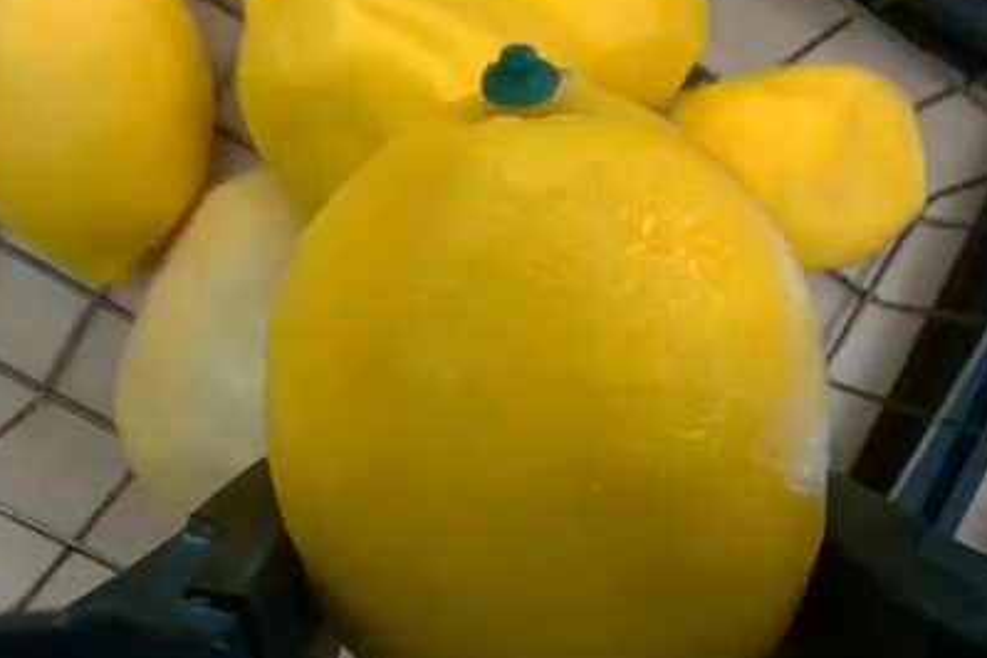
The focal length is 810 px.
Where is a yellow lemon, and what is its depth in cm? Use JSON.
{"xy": [550, 424], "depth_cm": 6.5}
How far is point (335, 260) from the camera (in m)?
0.072
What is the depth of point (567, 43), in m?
0.144
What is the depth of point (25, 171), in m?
0.153
